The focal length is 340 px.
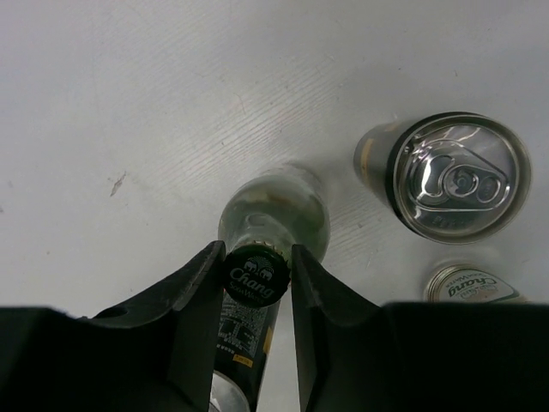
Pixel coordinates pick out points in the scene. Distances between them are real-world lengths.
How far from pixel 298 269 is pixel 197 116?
216 mm

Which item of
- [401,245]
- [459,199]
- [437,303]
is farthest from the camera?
[401,245]

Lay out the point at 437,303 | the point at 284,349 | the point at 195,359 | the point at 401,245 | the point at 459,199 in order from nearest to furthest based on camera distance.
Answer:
1. the point at 437,303
2. the point at 195,359
3. the point at 459,199
4. the point at 401,245
5. the point at 284,349

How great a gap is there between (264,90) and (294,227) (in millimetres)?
158

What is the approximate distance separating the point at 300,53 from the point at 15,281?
14.15 inches

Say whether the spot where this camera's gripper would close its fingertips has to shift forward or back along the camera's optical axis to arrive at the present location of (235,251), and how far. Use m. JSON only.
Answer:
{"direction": "back", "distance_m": 0.018}

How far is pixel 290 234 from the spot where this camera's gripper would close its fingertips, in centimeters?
1.8

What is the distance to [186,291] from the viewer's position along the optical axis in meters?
0.091

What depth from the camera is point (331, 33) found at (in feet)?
0.863

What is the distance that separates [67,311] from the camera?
34.4cm

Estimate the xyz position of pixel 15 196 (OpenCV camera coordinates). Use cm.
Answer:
(-25.1, -1.5, 32.5)

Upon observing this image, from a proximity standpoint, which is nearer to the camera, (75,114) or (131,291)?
(75,114)

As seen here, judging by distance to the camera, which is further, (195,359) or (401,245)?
(401,245)

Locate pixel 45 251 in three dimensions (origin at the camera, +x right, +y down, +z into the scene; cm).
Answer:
(-22.7, 4.0, 33.3)

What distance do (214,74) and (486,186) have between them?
224mm

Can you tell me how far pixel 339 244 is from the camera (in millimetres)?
297

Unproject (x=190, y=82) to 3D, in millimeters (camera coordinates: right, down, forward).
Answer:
(-69, -109, 283)

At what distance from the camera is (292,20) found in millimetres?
264

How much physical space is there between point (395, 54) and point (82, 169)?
11.43 inches

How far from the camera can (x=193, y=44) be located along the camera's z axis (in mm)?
277

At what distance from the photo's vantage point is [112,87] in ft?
0.958

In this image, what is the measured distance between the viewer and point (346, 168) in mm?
283

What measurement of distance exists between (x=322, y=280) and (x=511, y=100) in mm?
257

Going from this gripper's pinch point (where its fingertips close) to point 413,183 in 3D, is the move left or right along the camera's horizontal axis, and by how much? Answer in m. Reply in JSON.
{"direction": "right", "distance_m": 0.064}

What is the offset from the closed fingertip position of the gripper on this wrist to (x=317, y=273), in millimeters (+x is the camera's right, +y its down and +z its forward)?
(20, 2, -45)

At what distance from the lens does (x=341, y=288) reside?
0.302ft

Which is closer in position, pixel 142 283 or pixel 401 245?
pixel 401 245
